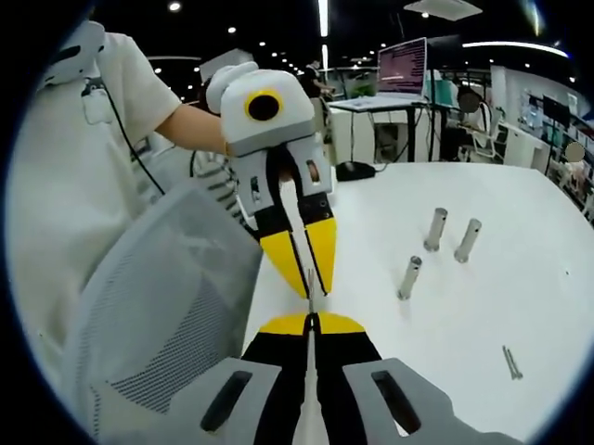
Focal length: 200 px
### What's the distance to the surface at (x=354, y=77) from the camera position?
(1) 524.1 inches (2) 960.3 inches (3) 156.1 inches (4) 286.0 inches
(3) 156.1 inches

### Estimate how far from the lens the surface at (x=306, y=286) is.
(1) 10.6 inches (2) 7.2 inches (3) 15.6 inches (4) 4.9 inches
(4) 4.9 inches

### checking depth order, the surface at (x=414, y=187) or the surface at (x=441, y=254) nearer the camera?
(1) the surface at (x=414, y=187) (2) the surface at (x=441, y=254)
(2) the surface at (x=441, y=254)

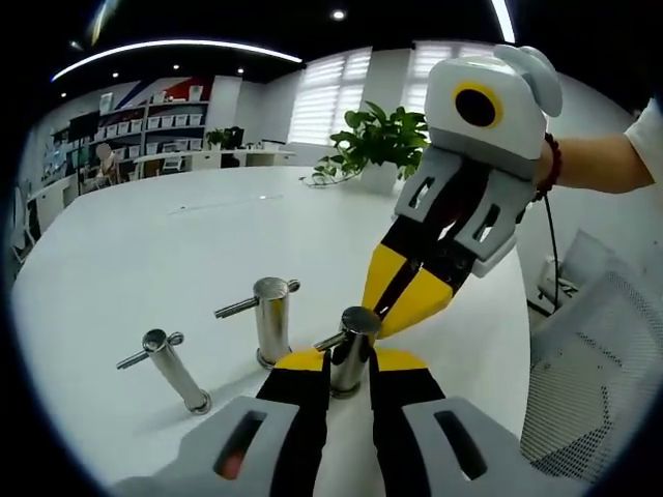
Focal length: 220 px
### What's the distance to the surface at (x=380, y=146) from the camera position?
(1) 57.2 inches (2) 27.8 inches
(2) 27.8 inches

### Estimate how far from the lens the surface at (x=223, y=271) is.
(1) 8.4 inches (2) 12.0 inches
(1) 8.4 inches

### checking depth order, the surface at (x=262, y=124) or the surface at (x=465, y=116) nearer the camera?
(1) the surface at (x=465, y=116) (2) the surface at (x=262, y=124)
(1) the surface at (x=465, y=116)

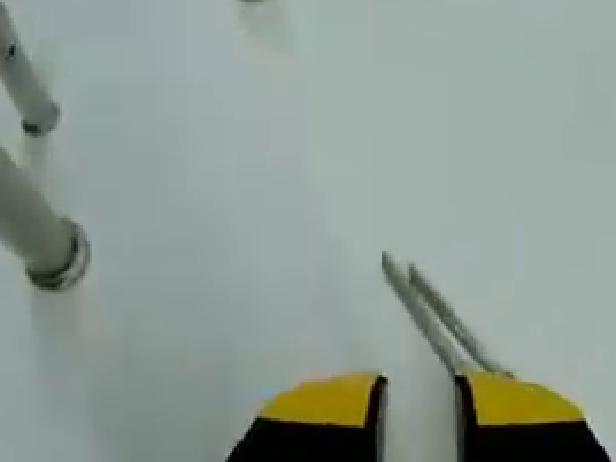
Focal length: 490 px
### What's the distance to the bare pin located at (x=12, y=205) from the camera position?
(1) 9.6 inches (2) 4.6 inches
(2) 4.6 inches

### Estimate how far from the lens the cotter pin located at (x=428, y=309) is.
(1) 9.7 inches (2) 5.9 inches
(2) 5.9 inches

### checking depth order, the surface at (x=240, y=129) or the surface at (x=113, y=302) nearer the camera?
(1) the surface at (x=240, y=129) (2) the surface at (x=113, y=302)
(2) the surface at (x=113, y=302)

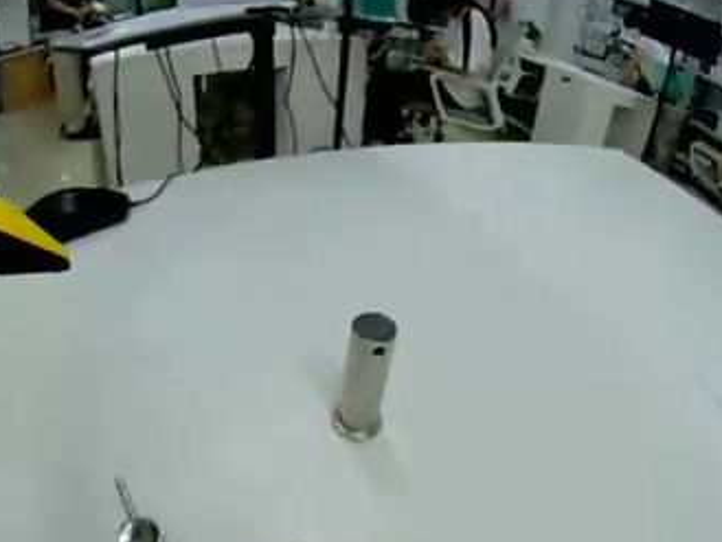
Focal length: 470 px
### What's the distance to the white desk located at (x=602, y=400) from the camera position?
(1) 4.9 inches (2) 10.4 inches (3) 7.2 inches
(2) 10.4 inches

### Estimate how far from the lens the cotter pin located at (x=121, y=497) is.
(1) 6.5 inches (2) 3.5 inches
(1) 6.5 inches

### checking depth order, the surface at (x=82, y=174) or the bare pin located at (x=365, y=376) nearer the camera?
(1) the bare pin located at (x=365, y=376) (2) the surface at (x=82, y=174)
(1) the bare pin located at (x=365, y=376)

